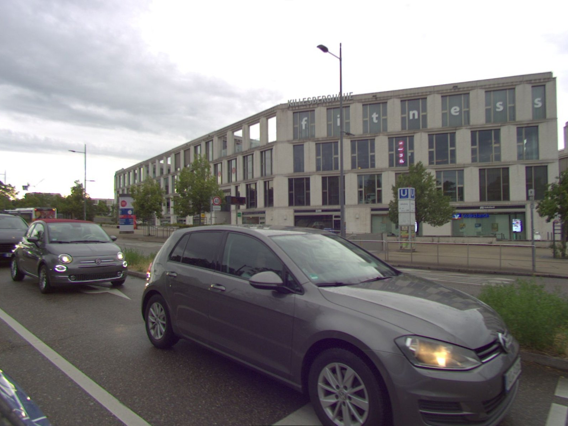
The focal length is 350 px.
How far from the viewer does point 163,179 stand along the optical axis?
72.6 m

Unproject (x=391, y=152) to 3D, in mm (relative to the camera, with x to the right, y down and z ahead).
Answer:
(12027, -6645, 39522)

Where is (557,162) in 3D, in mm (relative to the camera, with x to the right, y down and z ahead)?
(26687, -4794, 34005)

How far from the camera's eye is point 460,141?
36937 millimetres

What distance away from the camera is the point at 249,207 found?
48850 millimetres

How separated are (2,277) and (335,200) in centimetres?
3521

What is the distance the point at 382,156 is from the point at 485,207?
11.8 m

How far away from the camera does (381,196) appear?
45542mm

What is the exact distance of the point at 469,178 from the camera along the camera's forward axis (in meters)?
36.6

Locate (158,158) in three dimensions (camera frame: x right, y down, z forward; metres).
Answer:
(-26.31, -11.17, 74.95)

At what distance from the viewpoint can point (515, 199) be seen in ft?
115

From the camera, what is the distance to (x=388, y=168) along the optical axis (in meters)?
39.6

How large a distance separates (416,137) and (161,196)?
27279mm

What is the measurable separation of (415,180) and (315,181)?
15.6 meters

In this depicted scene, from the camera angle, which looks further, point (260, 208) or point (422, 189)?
point (260, 208)

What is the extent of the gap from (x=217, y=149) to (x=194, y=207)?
29602 millimetres

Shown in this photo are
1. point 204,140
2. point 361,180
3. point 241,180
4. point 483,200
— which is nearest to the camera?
point 483,200

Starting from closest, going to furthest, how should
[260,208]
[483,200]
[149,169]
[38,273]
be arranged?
[38,273], [483,200], [260,208], [149,169]

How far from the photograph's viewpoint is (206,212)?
2845cm

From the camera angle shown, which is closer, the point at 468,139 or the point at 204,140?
the point at 468,139

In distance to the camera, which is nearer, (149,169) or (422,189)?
(422,189)

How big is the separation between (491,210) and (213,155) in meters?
39.4

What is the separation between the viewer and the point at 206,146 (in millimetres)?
59079
